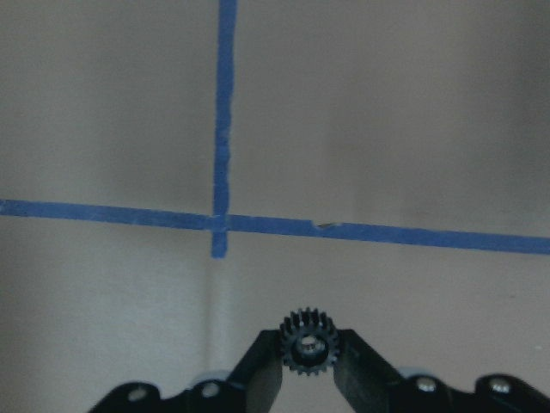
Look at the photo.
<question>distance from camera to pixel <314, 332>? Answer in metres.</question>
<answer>0.14 m</answer>
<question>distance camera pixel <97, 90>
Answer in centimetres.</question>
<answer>23 cm</answer>
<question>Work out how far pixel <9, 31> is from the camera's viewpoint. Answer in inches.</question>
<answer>9 in</answer>
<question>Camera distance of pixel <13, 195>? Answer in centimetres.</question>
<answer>25 cm</answer>
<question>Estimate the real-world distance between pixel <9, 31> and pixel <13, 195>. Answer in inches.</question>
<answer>4 in</answer>
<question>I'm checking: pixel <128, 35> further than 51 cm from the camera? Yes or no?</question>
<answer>no</answer>
